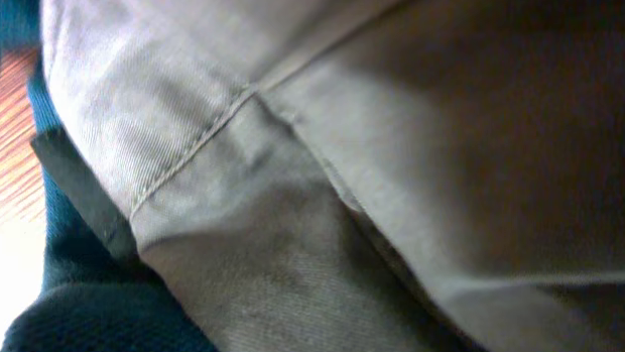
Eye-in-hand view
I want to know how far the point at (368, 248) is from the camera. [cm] 9.9 cm
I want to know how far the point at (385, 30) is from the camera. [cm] 10.9 cm
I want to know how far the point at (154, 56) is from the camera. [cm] 11.4 cm
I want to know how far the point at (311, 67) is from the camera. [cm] 11.1 cm
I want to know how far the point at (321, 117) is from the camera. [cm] 11.0 cm
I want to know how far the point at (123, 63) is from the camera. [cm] 11.5 cm
